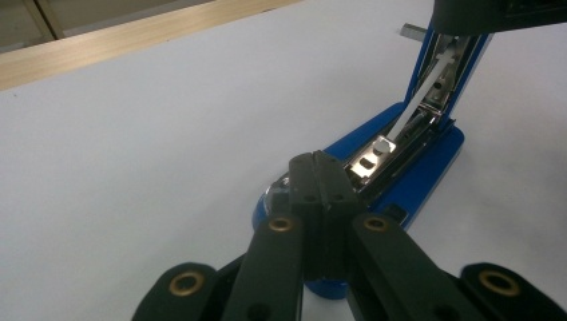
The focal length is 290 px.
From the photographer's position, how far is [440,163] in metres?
0.157

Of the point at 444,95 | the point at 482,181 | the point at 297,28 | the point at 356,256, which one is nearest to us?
the point at 356,256

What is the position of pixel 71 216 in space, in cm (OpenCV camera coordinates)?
(-9.8, 2.5, 13.2)

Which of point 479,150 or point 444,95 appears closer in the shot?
point 444,95

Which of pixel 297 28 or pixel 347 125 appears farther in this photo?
pixel 297 28

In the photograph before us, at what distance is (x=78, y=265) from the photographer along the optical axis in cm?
11.8

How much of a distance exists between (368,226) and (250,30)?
0.244 m

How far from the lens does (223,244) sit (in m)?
0.129

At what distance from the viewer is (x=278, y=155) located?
167mm

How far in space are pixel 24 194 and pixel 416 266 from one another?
17.1cm

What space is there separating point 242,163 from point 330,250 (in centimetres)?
9.2

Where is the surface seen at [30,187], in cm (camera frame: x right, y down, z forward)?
(-12.4, 1.3, 14.1)

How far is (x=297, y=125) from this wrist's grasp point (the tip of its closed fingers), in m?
0.078

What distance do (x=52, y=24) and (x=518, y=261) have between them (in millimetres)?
1432

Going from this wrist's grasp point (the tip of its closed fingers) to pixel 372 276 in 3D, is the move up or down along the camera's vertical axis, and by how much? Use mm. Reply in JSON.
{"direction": "down", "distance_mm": 16}

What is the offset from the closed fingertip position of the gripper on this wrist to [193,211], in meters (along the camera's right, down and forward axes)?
(-0.053, 0.017, 0.025)

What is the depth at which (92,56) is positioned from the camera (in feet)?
0.848

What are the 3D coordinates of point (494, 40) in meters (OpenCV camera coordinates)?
(0.212, -0.121, 0.289)

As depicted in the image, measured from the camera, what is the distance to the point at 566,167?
17.7 centimetres

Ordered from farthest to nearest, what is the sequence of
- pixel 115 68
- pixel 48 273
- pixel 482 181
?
pixel 115 68 → pixel 482 181 → pixel 48 273

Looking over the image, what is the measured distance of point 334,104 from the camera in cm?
20.2

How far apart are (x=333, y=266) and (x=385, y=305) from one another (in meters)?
0.025

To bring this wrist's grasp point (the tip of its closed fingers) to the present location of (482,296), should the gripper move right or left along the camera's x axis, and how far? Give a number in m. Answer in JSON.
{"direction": "right", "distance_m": 0.027}

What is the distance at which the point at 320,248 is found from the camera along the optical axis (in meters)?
0.079

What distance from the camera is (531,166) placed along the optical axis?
17.6 cm

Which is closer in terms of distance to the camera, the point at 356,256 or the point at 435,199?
the point at 356,256
